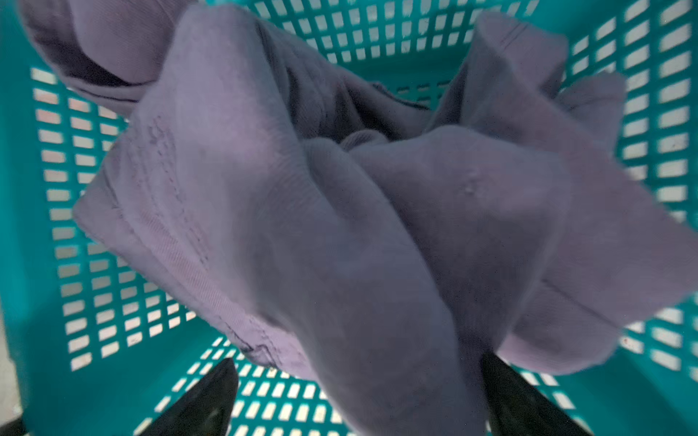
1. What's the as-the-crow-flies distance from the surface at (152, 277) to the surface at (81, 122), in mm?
About 113 mm.
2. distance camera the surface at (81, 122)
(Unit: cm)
About 15.4 cm.
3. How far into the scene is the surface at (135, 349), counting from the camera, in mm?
About 175 mm.
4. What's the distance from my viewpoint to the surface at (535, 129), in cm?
About 9.9 cm.
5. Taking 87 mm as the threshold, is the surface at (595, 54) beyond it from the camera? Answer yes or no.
Yes.
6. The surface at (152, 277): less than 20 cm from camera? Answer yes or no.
Yes.
